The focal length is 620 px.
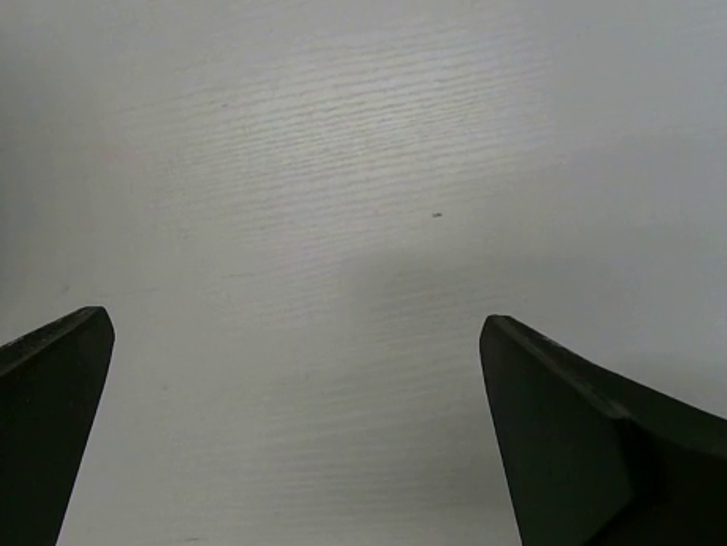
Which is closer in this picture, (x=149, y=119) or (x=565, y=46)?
(x=565, y=46)

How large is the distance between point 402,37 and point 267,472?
224 millimetres

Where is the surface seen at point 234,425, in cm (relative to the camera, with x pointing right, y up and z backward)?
(-6.6, -7.8, -31.3)

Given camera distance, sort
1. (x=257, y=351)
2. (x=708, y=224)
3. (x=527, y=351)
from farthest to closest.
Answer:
(x=257, y=351) > (x=708, y=224) > (x=527, y=351)

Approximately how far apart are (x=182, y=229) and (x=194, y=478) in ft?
0.428

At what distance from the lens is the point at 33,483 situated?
0.110 m

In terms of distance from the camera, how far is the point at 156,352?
32.0 cm

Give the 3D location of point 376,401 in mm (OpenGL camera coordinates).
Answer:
(6, -62, -300)

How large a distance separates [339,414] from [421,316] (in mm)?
63

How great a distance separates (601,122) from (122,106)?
0.238 meters

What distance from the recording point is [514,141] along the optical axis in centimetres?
28.5

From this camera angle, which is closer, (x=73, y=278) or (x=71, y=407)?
(x=71, y=407)

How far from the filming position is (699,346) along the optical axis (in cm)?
27.4

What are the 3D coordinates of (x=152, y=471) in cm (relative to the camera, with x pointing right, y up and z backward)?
(-11.3, -10.5, -32.3)

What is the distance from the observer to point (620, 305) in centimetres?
27.9

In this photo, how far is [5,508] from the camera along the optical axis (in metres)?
0.100

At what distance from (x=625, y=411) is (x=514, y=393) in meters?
0.041

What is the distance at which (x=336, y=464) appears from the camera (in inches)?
11.99

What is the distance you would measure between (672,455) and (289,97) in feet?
0.864

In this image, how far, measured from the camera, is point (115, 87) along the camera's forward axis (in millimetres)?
320

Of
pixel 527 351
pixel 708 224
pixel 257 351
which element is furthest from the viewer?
pixel 257 351

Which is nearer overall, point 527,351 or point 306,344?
point 527,351

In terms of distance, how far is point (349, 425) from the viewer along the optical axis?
0.303 metres
